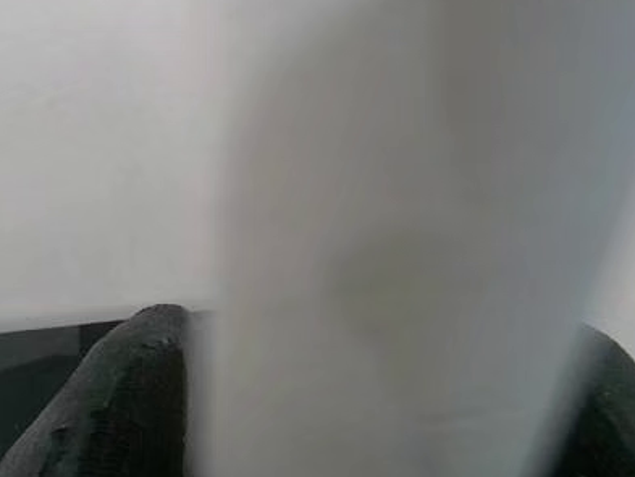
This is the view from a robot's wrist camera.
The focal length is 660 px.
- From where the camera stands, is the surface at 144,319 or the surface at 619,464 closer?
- the surface at 619,464
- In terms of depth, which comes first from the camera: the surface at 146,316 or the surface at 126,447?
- the surface at 126,447
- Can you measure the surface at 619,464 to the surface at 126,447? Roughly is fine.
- 5cm
